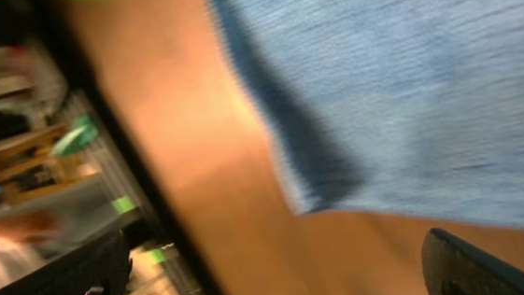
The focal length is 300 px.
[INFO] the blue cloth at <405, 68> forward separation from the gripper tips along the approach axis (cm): 5.9
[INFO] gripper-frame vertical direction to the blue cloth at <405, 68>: up
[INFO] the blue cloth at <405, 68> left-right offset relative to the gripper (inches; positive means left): -2.3
